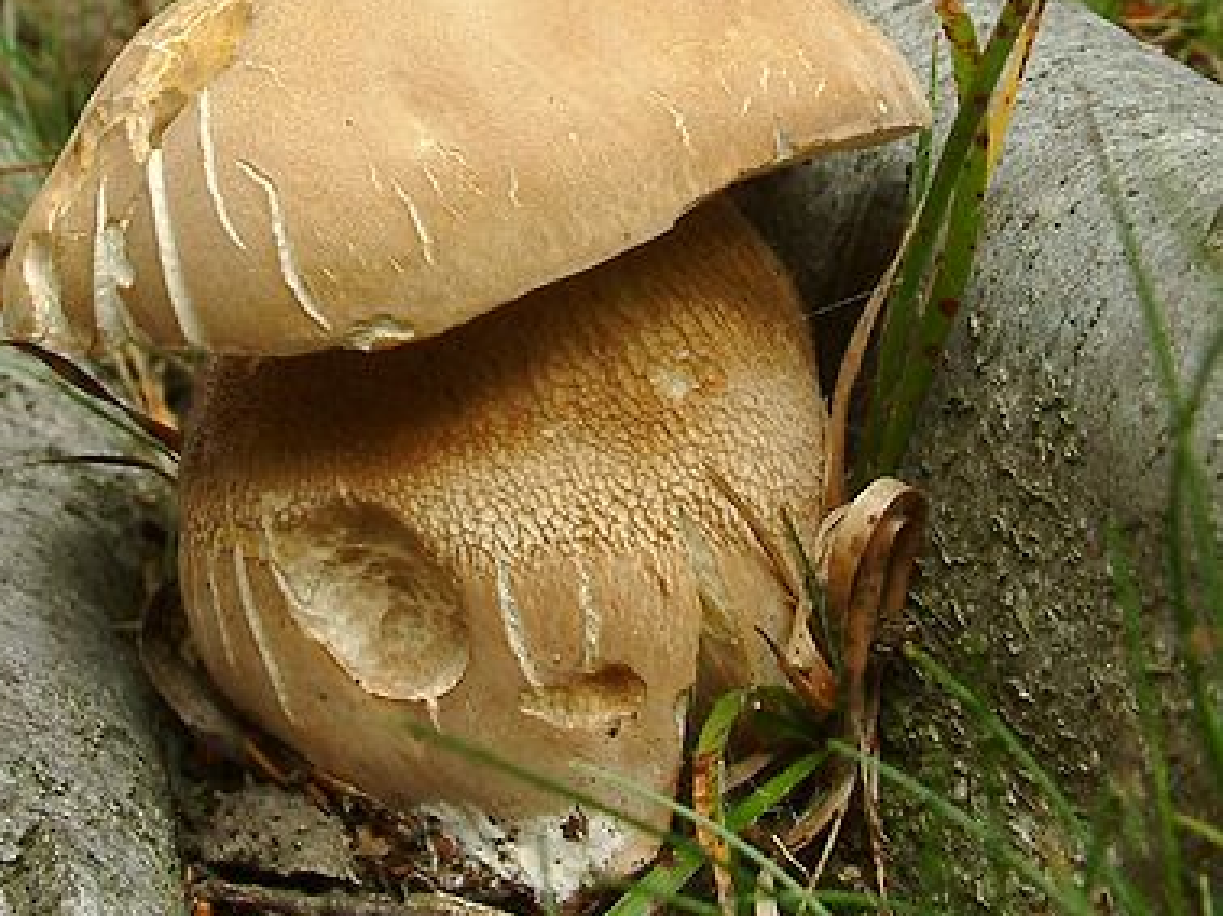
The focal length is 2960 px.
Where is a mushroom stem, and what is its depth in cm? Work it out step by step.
Location: (512, 538)
Edges: (241, 707), (810, 357)
Apparent span = sqrt((810 - 241)**2 + (707 - 357)**2) = 668 px
True span ~ 8.1 cm
Depth = focal length * true span / apparent span = 2960 * 8.1 / 668 = 35.9 cm
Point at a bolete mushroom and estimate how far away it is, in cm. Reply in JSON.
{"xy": [473, 328], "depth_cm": 36.1}
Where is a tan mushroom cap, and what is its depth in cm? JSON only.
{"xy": [441, 114], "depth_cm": 33.1}
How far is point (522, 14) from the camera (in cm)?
33.7
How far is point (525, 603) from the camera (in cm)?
35.1
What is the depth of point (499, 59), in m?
0.33
